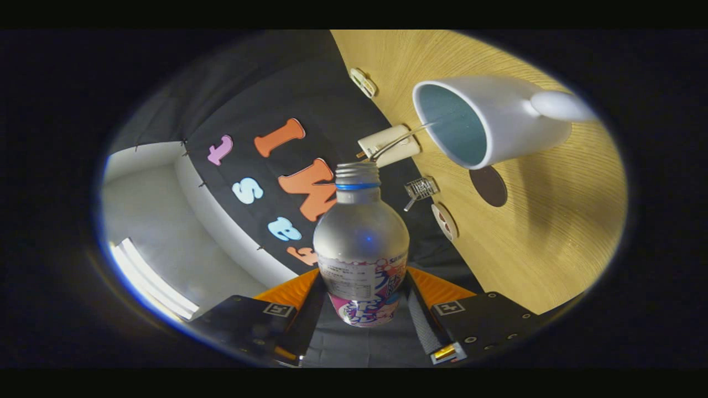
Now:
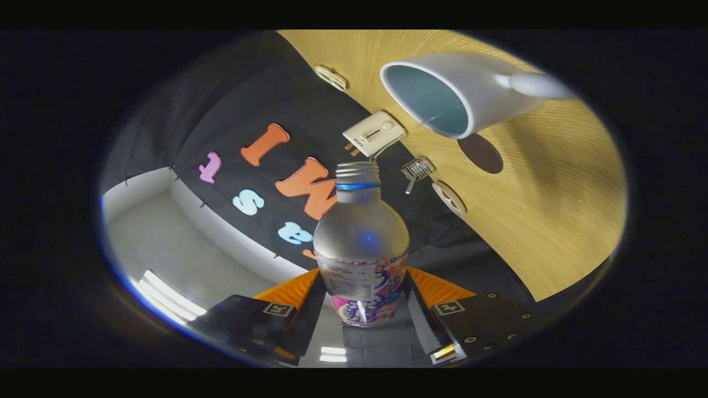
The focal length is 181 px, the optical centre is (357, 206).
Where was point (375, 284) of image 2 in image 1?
moved
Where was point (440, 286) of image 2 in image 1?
on the gripper
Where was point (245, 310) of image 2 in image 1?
on the gripper
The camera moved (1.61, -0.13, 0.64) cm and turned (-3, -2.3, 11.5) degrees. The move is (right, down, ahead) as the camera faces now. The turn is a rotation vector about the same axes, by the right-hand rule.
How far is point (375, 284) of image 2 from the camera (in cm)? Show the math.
Same point in image 1: it moved, so can't triangulate
Depth by eye ≈ 10.1 cm
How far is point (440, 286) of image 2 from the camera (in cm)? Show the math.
Same point in image 1: it moves with the camera, so can't triangulate
Depth by eye ≈ 9.9 cm
